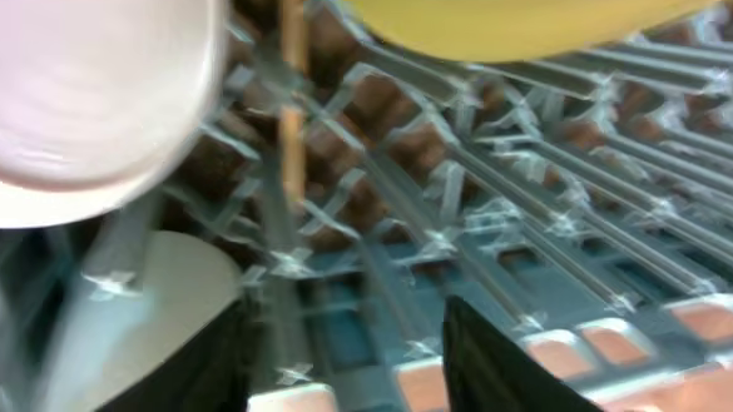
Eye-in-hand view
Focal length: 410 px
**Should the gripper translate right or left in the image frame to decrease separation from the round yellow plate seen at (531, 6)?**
right

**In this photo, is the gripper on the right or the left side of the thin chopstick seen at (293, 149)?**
right

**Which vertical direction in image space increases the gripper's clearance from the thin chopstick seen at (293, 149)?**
down

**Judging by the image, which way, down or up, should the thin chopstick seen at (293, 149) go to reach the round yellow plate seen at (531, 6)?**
up

